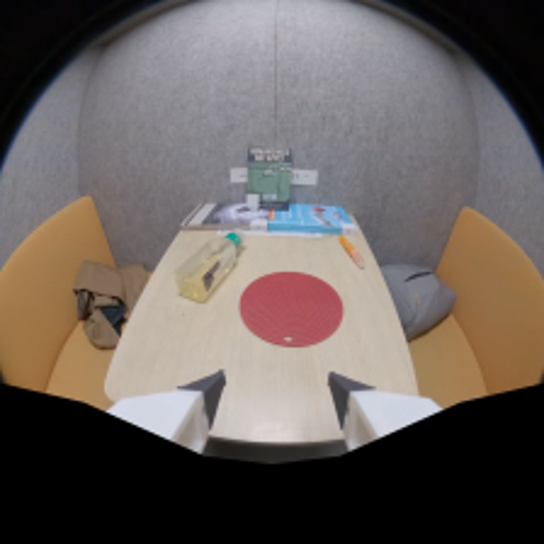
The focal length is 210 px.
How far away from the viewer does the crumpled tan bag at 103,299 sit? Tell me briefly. 0.60 m, roughly.
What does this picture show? A gripper's two jaws reach over a light wooden table in a booth with grey walls and yellow-orange seats, where a round red mat, a bottle with a green cap, an orange marker-like item and some books are laid out.
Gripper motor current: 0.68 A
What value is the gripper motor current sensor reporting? The gripper motor current is 0.68 A.
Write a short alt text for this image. Fisheye view of a booth table holding a red round mat, a bottle and books, with gripper jaws in front.
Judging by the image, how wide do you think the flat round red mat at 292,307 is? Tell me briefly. Around 0.17 m, I'd say.
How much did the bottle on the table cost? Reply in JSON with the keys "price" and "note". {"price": null, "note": "The photo doesn't show what the bottle cost, so I can't tell."}
